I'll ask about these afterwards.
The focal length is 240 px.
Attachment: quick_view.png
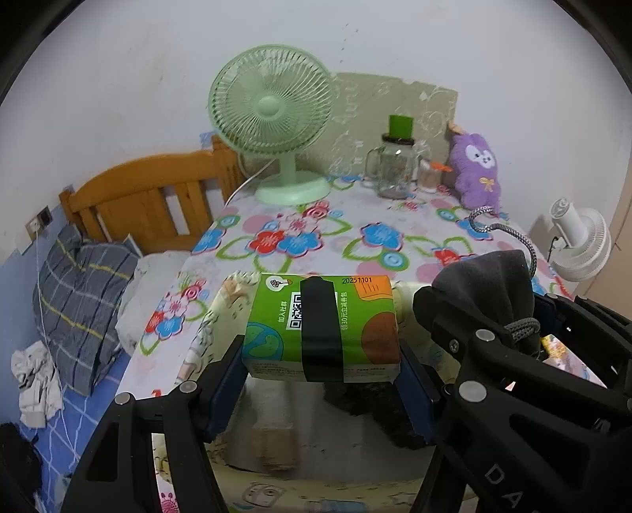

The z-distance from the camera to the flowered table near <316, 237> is 39.7 centimeters.
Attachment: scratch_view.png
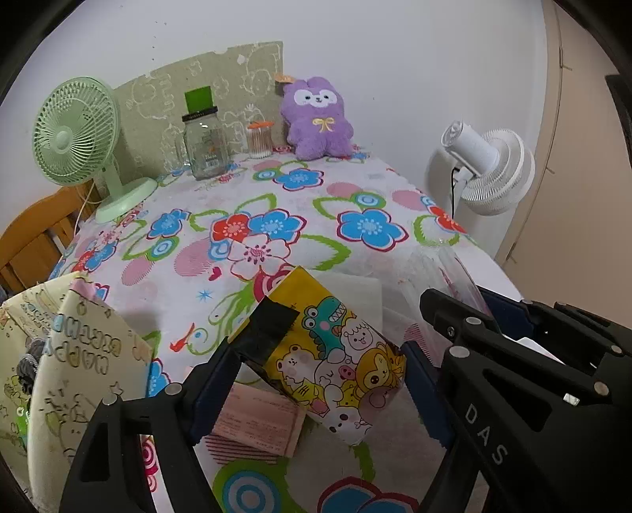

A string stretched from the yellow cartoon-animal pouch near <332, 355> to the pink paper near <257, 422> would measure 7.5 centimeters.
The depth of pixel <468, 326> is 7.9 centimeters.
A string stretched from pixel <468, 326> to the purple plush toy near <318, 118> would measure 46.4 centimeters.
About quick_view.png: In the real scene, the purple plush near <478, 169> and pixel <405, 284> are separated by 48.9 centimeters, point to point.
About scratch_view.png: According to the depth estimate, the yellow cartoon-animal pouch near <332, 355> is 9.9 centimeters from the camera.
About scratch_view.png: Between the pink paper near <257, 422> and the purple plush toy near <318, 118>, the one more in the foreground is the pink paper.
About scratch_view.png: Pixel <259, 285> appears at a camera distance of 21.5 centimeters.
